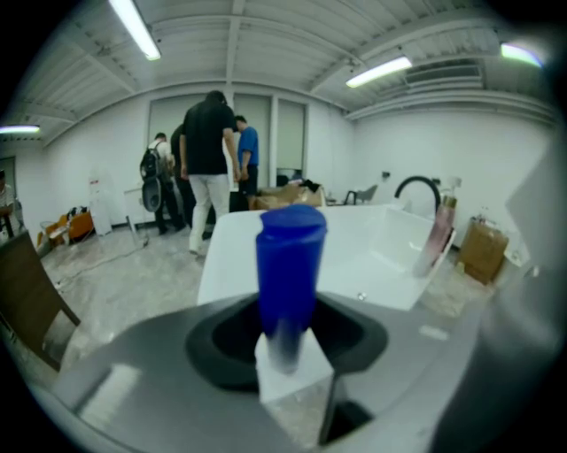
Which lies at the greater depth: pixel x=328, y=132 or the tub at pixel x=371, y=257?

pixel x=328, y=132

Which one is more in the foreground, pixel x=383, y=211 or pixel x=364, y=199?

pixel x=383, y=211

Compute the depth of pixel x=377, y=272 in camera coordinates. Use centimetres.

87.7

